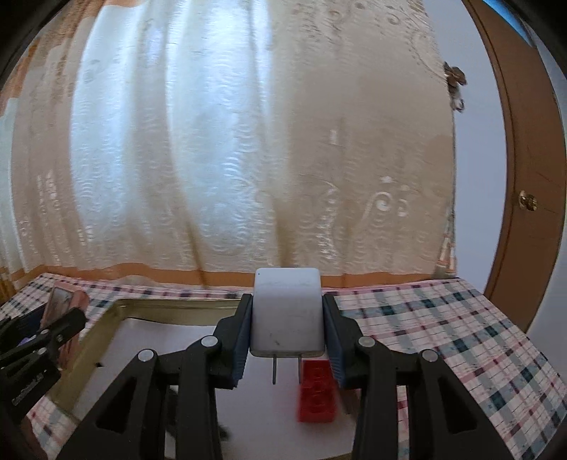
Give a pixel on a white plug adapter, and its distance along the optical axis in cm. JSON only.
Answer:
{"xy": [288, 315], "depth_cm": 10.6}

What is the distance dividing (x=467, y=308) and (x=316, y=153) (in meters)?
0.372

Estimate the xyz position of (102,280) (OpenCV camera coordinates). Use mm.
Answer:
(-419, 84, 362)

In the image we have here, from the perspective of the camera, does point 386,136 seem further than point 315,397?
Yes

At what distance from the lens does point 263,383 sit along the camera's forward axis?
0.190 metres

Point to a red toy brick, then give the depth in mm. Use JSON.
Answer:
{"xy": [317, 395], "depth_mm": 155}

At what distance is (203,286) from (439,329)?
1.326ft

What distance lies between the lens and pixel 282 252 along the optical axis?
1.176 feet

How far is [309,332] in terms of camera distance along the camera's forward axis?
10.0 cm

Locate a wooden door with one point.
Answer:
(525,177)

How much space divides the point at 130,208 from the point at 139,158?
109mm

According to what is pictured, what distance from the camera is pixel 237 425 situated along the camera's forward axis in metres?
0.141

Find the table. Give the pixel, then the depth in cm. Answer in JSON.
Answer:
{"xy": [443, 329], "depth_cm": 24.2}

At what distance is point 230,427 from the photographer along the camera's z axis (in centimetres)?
13.8

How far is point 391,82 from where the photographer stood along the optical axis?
9.19 inches

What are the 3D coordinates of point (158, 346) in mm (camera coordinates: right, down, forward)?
(-162, 131, 221)

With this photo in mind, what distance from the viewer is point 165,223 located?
0.324 meters

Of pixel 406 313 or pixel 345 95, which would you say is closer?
pixel 345 95

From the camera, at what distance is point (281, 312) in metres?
0.106

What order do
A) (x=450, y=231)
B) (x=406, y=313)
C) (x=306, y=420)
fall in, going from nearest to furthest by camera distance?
(x=306, y=420), (x=406, y=313), (x=450, y=231)

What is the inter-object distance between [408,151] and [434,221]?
139 millimetres
